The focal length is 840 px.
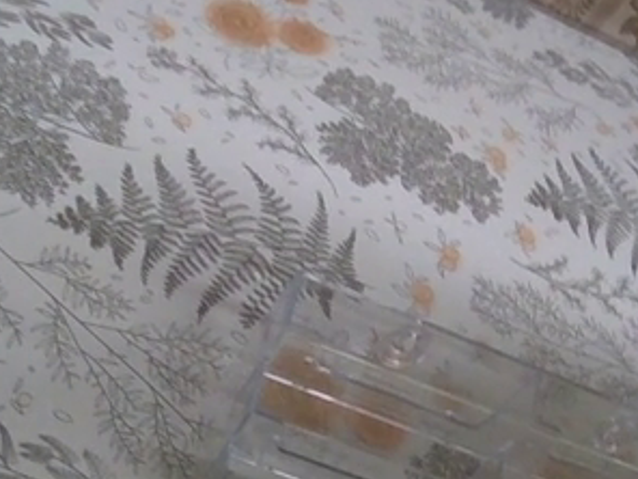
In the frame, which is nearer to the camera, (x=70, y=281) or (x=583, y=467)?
(x=70, y=281)

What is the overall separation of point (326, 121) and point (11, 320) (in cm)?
22.1

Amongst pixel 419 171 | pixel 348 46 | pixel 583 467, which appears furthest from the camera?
pixel 348 46

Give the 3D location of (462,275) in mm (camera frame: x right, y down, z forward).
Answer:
(79, 20, 468)

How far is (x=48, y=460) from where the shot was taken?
32.2 centimetres

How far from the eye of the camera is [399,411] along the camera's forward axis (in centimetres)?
40.1

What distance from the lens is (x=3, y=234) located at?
14.53 inches

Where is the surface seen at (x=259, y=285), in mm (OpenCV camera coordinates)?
(-29, 23, 409)

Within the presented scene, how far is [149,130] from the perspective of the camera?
436 millimetres

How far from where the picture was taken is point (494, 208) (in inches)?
20.05

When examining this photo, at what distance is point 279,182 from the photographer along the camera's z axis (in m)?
0.451

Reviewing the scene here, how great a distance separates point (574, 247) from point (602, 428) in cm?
12.0

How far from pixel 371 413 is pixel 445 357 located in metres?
0.058

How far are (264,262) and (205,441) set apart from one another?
101 mm

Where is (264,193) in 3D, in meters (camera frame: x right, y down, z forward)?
(-0.029, -0.024, 0.443)

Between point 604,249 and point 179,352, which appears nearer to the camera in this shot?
point 179,352

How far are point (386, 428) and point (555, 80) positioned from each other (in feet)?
1.067

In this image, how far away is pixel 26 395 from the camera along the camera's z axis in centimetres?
33.3

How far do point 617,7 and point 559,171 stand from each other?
0.691 feet

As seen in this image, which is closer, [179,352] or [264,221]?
[179,352]

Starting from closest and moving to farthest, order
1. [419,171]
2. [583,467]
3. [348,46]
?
[583,467]
[419,171]
[348,46]

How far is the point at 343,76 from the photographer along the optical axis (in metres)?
0.521

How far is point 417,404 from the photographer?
0.407 meters
